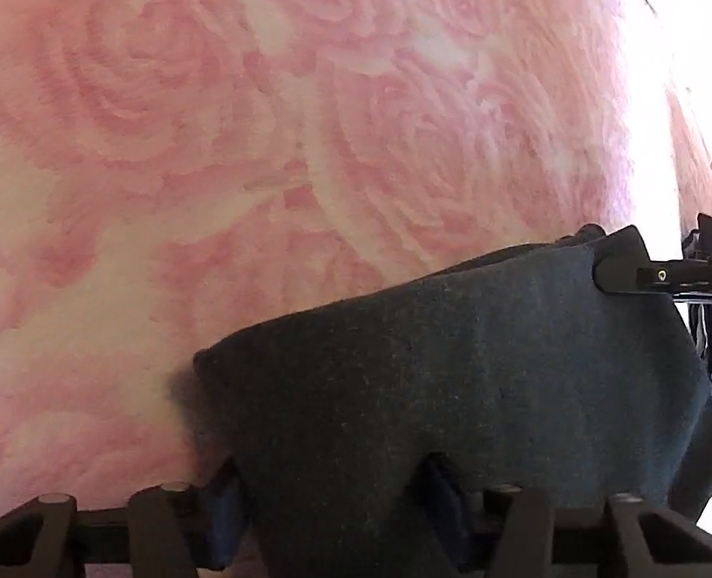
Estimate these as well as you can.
**What is the depth value of the dark folded garment at 444,373? Reply in plain English.**
The camera's distance to the dark folded garment at 444,373 comes out to 17.5 centimeters.

**The dark folded garment at 444,373 to the pink rose-patterned blanket at 129,73, how far? Reply in plain English.**
The pink rose-patterned blanket at 129,73 lies at a distance from the dark folded garment at 444,373 of about 13.4 centimeters.

**What's the distance to the pink rose-patterned blanket at 129,73 from the camera position? Reply in plain English.**
The image puts the pink rose-patterned blanket at 129,73 at a depth of 14.9 centimeters.

**I'd like to know which is nearer the camera: the surface at 145,35 or the surface at 71,456. Reply in plain English.**
Measured from the camera, the closer of the surface at 145,35 and the surface at 71,456 is the surface at 71,456.

**What distance separates the surface at 388,251 from the camera? Reply in plain English.**
The z-distance from the camera to the surface at 388,251 is 21.1 centimeters.

